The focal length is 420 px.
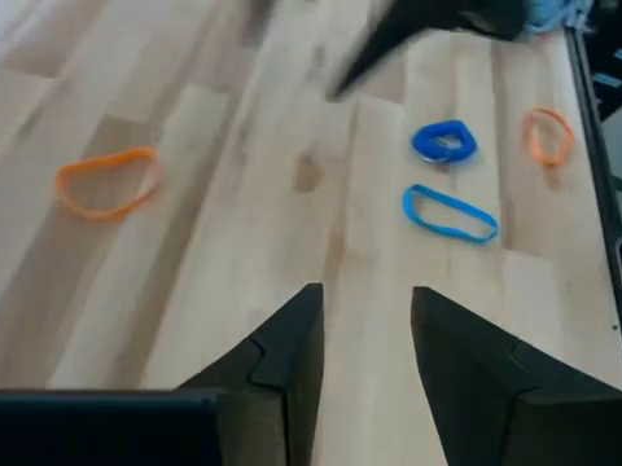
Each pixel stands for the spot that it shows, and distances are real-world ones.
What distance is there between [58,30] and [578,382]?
1.335 feet

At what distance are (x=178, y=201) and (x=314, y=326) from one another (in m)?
0.225

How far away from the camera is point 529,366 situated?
63 mm

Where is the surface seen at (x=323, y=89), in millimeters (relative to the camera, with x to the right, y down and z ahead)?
(11, -122, 357)

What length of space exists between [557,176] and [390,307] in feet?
0.687

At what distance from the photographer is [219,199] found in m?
0.292

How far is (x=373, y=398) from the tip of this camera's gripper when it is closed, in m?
0.162

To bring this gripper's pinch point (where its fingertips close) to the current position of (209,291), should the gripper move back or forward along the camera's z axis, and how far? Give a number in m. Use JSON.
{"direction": "forward", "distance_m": 0.152}

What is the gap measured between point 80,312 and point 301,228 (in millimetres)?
143

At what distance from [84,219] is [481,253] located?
0.898 feet

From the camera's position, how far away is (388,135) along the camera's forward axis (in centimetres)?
34.7

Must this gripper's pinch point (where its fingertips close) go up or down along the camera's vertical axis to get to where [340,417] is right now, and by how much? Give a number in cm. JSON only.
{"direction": "down", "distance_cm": 8.7}

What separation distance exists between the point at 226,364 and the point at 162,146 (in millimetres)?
267

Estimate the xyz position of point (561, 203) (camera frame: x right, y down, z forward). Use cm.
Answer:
(21.3, -2.5, 34.6)

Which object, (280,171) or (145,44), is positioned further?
(145,44)

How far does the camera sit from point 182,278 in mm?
262

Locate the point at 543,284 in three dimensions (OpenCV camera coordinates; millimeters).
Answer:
(174, 38, 305)

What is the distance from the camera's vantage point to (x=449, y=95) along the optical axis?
383 millimetres

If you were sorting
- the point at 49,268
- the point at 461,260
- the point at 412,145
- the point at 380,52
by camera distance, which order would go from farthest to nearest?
the point at 412,145
the point at 461,260
the point at 49,268
the point at 380,52

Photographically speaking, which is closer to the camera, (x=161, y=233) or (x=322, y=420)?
(x=322, y=420)

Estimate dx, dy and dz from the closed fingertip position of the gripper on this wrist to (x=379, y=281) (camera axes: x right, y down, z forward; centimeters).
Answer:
(3.2, 1.3, 17.5)

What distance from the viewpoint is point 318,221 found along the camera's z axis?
29.7 centimetres

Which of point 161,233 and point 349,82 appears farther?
point 161,233

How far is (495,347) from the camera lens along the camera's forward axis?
6.9 cm

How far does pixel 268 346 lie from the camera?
7.2 cm

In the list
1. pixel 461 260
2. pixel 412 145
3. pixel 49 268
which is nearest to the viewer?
pixel 49 268

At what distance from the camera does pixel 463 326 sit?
78mm
